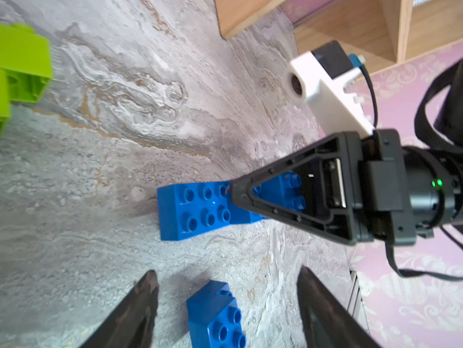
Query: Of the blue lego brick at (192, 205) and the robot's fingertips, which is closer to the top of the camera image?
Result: the blue lego brick at (192, 205)
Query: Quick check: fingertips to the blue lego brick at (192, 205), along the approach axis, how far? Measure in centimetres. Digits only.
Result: 4.8
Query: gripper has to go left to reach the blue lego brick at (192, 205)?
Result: yes
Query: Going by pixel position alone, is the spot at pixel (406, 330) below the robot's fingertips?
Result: yes
